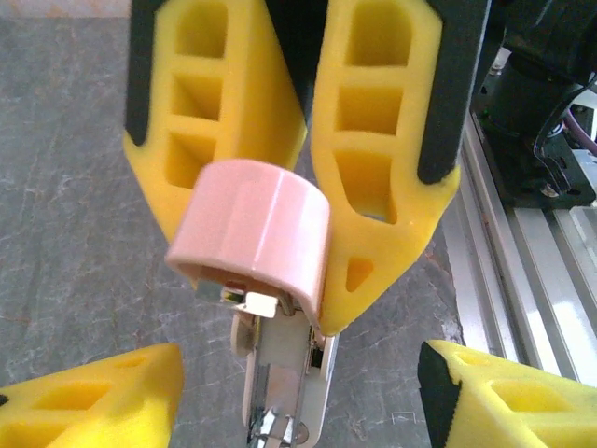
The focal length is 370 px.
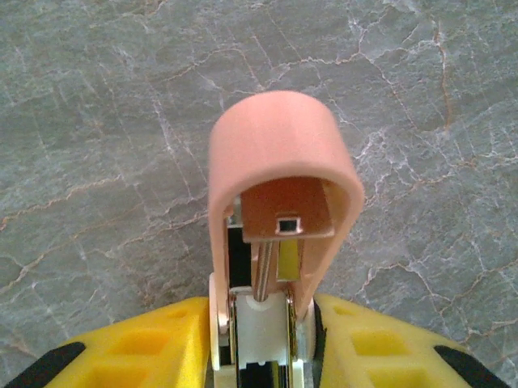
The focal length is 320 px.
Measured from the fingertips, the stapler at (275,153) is 6.6 centimeters away.
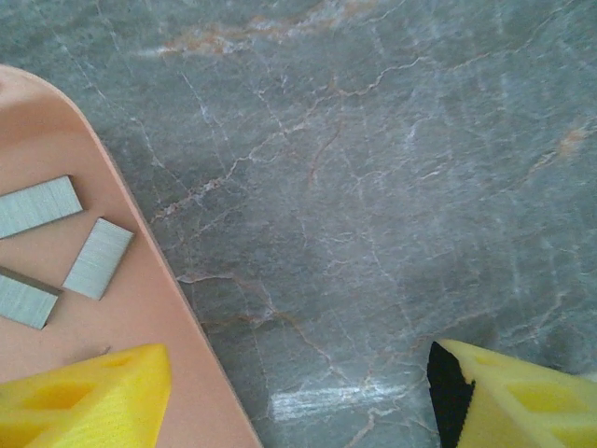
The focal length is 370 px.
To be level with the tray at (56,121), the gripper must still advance 5.0 centimeters.
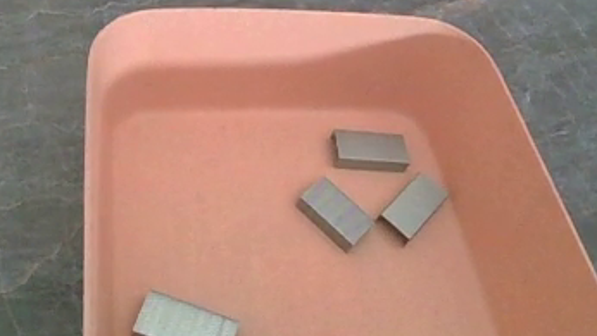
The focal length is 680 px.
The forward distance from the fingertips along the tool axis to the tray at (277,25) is 13.7 centimeters.
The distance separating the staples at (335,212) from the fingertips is 12.7 centimeters.
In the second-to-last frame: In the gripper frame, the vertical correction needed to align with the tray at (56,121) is 5.1 centimeters up.
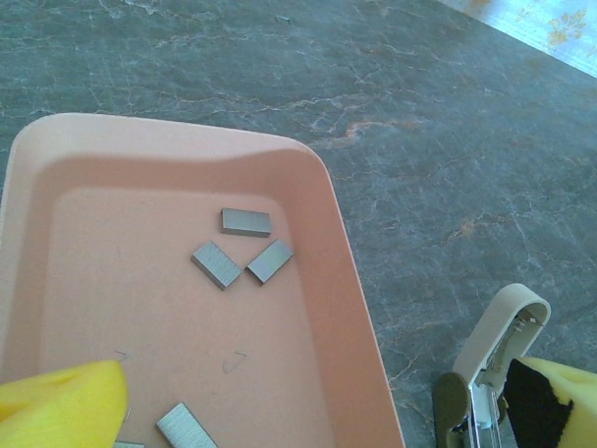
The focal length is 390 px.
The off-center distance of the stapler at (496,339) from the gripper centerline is 8.7 centimeters to the right.
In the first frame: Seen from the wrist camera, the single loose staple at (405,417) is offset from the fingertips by 6.0 centimeters to the right.
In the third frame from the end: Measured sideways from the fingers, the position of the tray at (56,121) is 7.9 centimeters to the left.
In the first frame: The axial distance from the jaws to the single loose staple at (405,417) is 6.9 centimeters.
